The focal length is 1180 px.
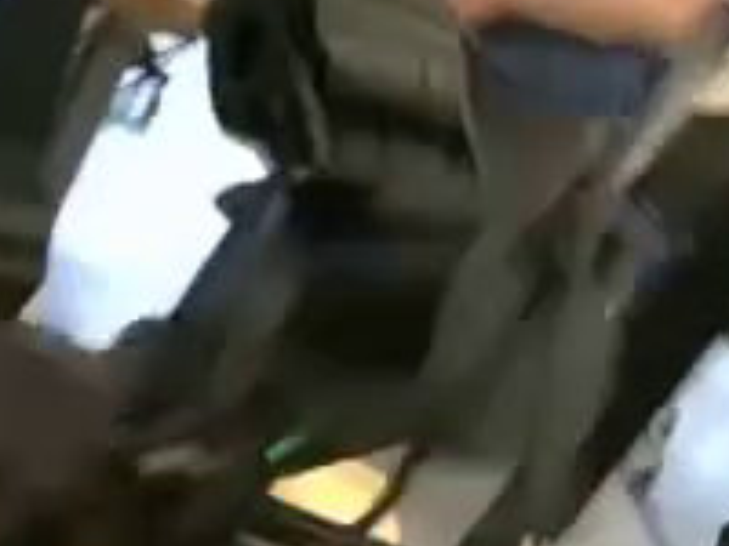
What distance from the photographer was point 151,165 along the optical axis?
3386 mm

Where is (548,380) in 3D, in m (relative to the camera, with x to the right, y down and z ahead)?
(0.047, 0.029, 0.316)

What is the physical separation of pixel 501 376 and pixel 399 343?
2.8cm

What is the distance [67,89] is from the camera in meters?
0.560

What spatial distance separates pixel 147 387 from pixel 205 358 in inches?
1.70

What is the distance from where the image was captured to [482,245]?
0.311m

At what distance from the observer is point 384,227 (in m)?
0.327

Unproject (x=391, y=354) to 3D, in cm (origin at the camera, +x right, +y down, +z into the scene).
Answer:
(0.6, 2.2, 31.5)

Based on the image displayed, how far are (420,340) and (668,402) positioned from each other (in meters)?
0.374

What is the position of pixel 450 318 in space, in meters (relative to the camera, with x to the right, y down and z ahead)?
(0.021, 0.012, 0.304)

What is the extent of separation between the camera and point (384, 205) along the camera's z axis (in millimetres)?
331

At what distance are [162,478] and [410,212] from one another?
9.9 centimetres

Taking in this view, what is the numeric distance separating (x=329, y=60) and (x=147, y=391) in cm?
11.1

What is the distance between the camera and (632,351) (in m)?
0.643

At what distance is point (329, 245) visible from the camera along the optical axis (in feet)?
1.089

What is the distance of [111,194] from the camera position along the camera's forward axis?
3.095m

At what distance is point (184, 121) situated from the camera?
3.598m
